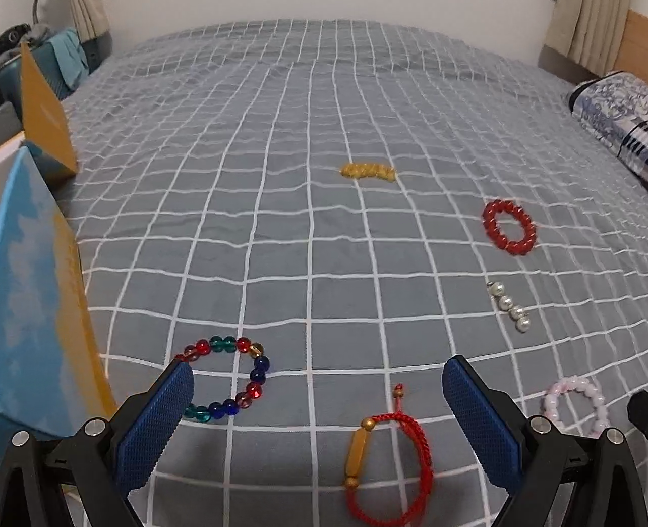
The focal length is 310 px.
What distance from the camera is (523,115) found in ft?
1.90

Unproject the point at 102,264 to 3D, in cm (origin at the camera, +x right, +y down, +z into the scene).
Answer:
(-19.4, -0.1, 22.2)

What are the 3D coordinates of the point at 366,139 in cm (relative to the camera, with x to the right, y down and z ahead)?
(5.7, -16.4, 38.5)

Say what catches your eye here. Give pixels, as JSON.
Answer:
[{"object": "red cord bracelet", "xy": [390, 472]}, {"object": "multicolour bead bracelet", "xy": [229, 376]}]

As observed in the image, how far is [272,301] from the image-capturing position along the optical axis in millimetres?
218

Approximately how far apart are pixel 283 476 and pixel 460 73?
95.0cm

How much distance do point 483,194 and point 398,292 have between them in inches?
7.44

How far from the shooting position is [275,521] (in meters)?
0.12

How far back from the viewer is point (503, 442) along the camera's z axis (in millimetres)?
61

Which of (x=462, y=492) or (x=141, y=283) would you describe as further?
(x=141, y=283)

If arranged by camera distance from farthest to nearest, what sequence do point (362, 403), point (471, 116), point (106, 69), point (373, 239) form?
point (106, 69) → point (471, 116) → point (373, 239) → point (362, 403)

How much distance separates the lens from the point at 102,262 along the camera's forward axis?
22.3cm

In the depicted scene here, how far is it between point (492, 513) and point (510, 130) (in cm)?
62.4

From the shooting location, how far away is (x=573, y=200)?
0.34 m

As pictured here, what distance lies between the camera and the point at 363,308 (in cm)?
21.6

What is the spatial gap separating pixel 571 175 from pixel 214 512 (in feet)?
2.08

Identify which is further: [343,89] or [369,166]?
[343,89]

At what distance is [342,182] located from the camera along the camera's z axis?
308mm
